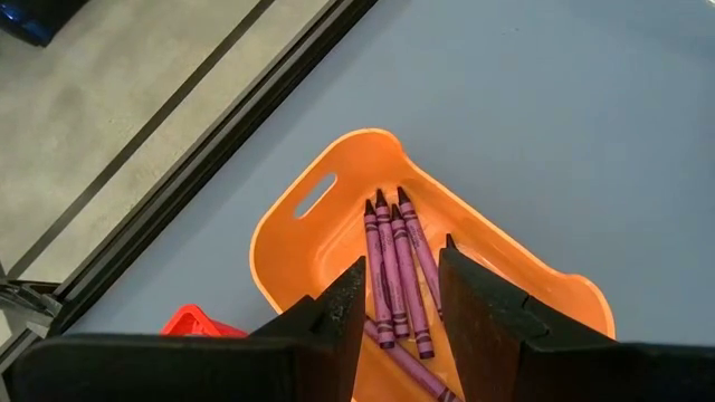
What's the z-distance of the orange tray @ column 324, row 240 from the camera? No need to be exact. Use a full sentence.

The depth of the orange tray @ column 324, row 240 is 23 centimeters.

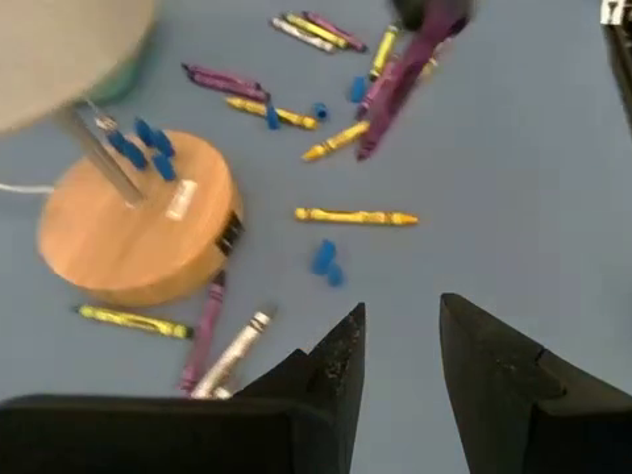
What's the z-distance of the yellow crayon @ column 356, row 217 from the camera? No need to be exact. Use a full sentence.

The depth of the yellow crayon @ column 356, row 217 is 32 centimeters.

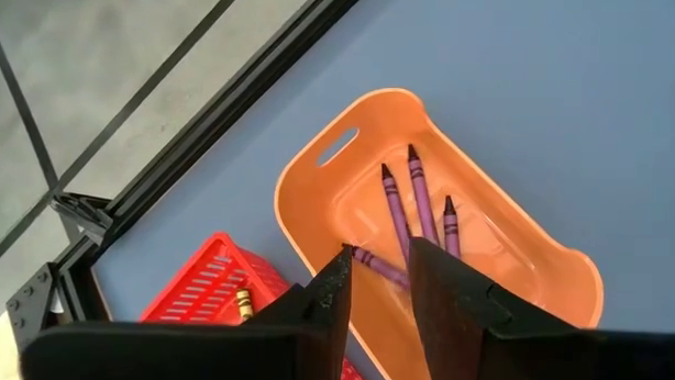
What's the z-distance of the red slatted basket @ column 205, row 289 from the camera? No need to be exact. Use a full sentence.

The depth of the red slatted basket @ column 205, row 289 is 24 centimeters.

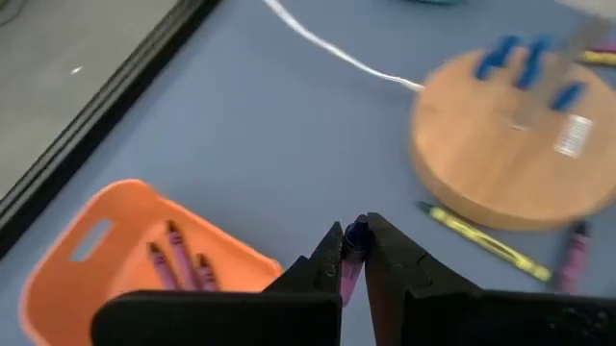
What's the z-distance of the short purple wax crayon @ column 354, row 252 from the camera? No need to be exact. Use a full sentence.

The depth of the short purple wax crayon @ column 354, row 252 is 9 centimeters.

